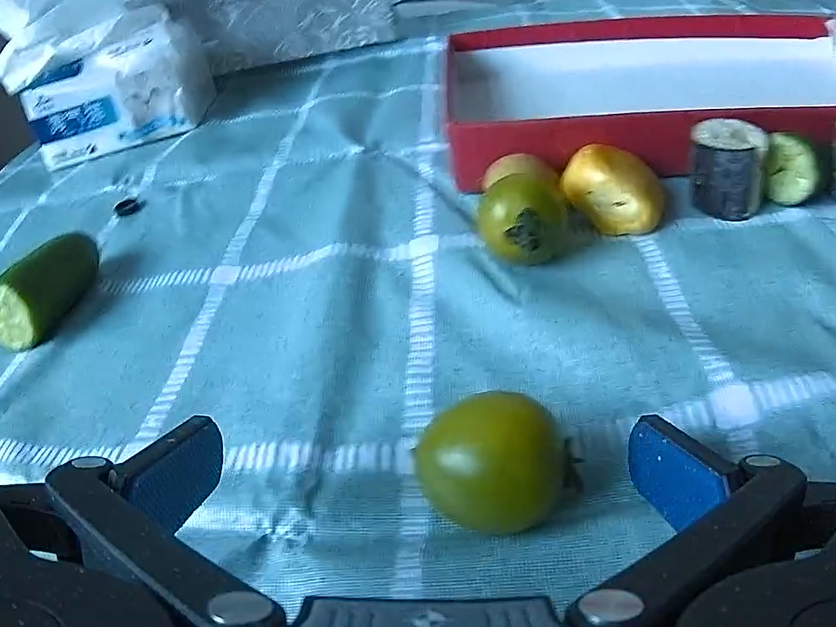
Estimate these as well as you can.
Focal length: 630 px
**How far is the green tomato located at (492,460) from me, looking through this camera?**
13.4 cm

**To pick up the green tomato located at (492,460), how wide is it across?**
3.3 cm

